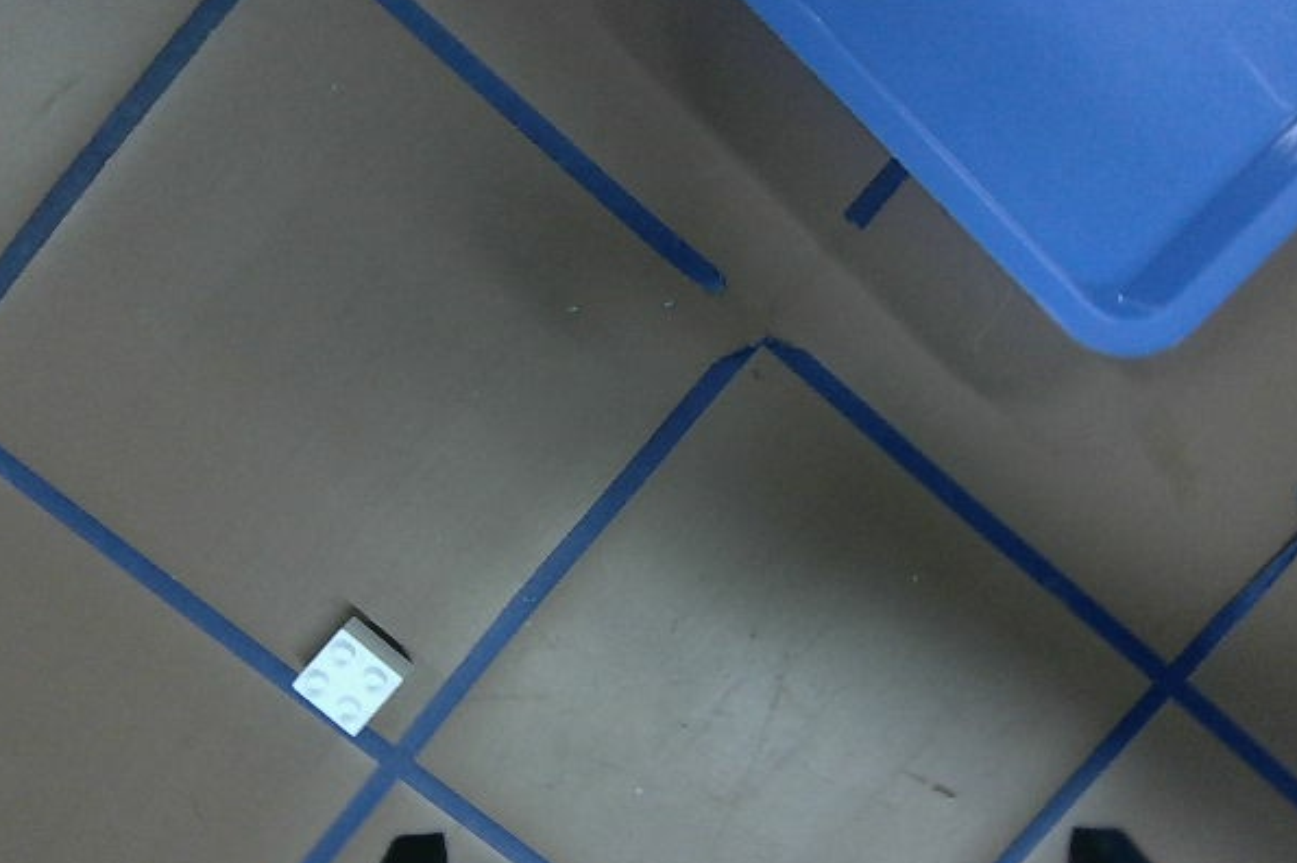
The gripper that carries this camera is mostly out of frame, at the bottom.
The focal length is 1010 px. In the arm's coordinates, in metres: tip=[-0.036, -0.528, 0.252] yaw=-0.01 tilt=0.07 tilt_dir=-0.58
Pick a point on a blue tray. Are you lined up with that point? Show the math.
Blue tray: at (1125, 118)
Going straight down, the gripper lands at: (678, 529)
Offset right in the picture ≈ 0.182 m
Offset up in the picture ≈ 0.167 m
Picture right, in the arm's axes = (cos(yaw), sin(yaw)) = (cos(-0.01), sin(-0.01)) = (1.000, -0.010)
Picture up, in the arm's axes = (-sin(yaw), cos(yaw)) = (0.010, 1.000)
Move = offset right × picture right + offset up × picture up = 0.182 × (1.000, -0.010) + 0.167 × (0.010, 1.000) = (0.184, 0.165) m
Goal = tip + move = (-0.036, -0.528) + (0.184, 0.165) = (0.148, -0.363) m
Length of the move = √(0.184² + 0.165²) = 0.247 m
Lined up (within 0.02 m)? 0.247 ≥ 0.02, so no
